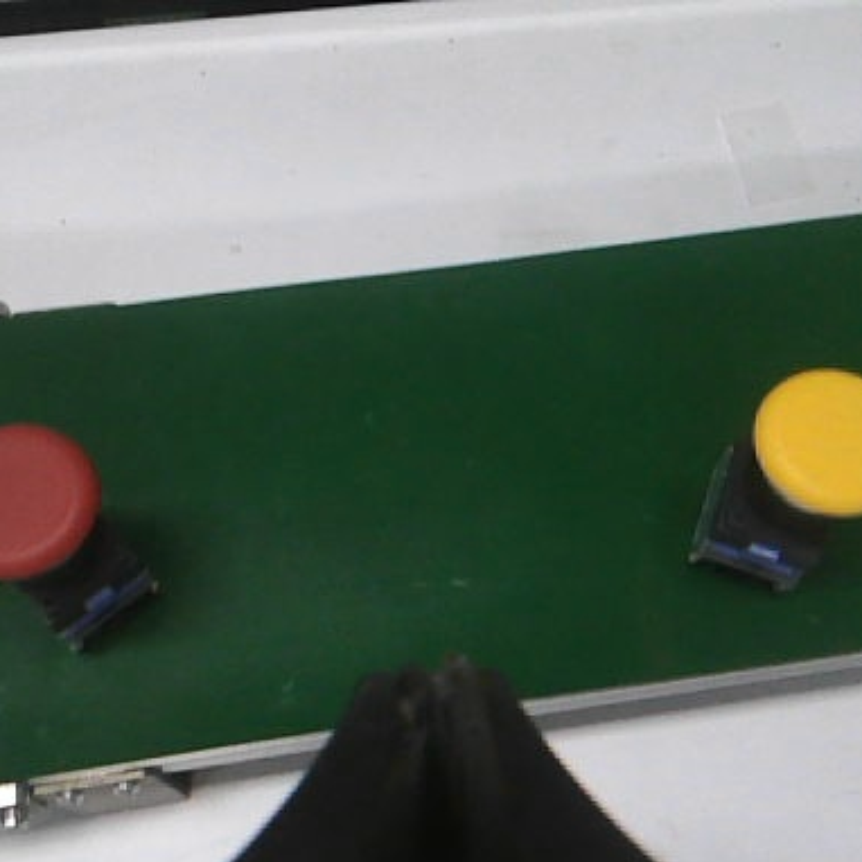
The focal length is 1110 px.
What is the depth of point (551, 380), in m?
0.356
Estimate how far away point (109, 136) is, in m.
0.466
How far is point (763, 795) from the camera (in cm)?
38.6
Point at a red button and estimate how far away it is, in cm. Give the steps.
Location: (16, 490)
Endpoints: (14, 425), (14, 578)
Size in pixels = 578 - 425 = 153 px
Physical size: about 3.9 cm
Distance = focal length * physical size / size in pixels = 1110 * 3.9 / 153 = 28.3 cm
